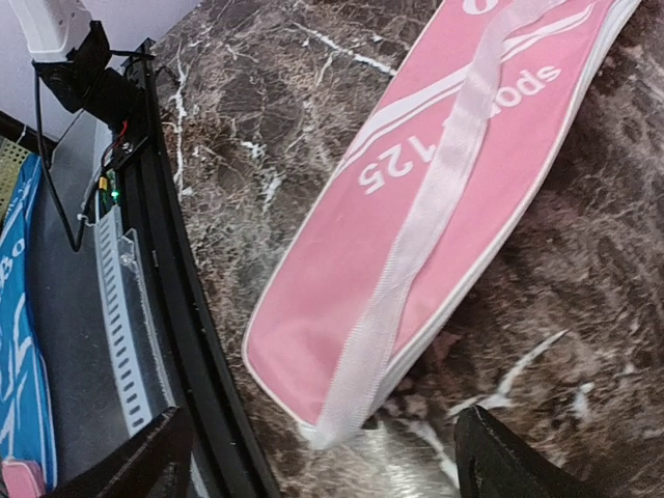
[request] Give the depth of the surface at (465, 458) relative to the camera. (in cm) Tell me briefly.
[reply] 7.2 cm.
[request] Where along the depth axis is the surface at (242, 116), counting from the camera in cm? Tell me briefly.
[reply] I'd say 29.1 cm.
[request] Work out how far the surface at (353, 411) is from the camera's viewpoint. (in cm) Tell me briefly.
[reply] 14.0 cm, roughly.
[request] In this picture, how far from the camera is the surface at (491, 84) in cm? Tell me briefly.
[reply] Around 16.0 cm.
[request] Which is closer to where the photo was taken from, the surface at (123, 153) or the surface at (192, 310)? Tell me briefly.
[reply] Pretty sure it's the surface at (192, 310).
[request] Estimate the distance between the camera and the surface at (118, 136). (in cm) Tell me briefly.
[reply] The surface at (118, 136) sits about 36.9 cm away.
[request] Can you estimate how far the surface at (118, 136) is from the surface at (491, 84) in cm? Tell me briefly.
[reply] Approximately 40.0 cm.
